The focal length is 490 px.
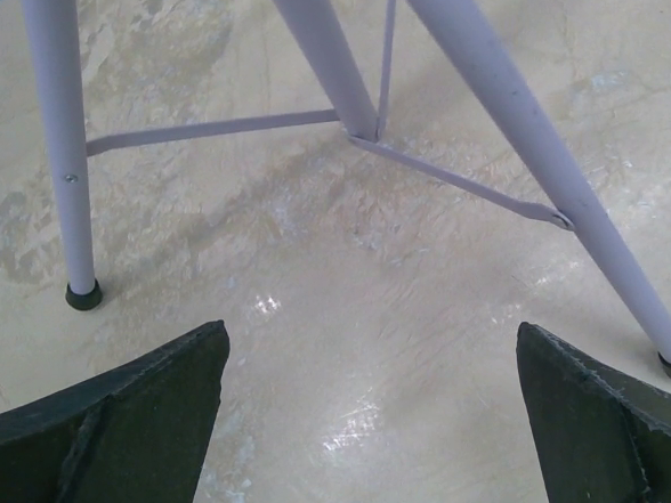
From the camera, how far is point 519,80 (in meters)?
0.128

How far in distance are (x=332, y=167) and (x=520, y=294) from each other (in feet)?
0.477

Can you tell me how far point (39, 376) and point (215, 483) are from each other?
145 mm

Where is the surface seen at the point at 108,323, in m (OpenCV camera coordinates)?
(-0.149, 0.048, 0.347)

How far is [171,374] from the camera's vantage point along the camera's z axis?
0.114 m

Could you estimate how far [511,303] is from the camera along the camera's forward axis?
0.277 m

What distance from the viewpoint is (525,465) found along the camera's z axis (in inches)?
10.13

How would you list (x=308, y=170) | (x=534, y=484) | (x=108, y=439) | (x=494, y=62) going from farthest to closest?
(x=308, y=170), (x=534, y=484), (x=494, y=62), (x=108, y=439)

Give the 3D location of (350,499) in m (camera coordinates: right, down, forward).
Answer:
(0.009, 0.142, 0.280)

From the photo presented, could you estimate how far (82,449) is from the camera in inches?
3.30

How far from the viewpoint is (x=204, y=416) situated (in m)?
0.133

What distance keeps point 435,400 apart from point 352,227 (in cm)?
11.8

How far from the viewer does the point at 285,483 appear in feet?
0.959

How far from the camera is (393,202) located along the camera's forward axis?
31.0 centimetres

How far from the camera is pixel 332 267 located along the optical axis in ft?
1.024

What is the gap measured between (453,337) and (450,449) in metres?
0.063

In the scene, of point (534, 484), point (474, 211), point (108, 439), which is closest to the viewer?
point (108, 439)

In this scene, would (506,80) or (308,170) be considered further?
(308,170)

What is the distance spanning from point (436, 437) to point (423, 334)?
0.059m

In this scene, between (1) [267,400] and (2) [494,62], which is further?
(1) [267,400]

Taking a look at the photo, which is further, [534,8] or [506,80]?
[534,8]

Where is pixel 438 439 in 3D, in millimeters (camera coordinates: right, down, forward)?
(59, 107, 273)

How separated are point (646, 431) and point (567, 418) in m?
0.033
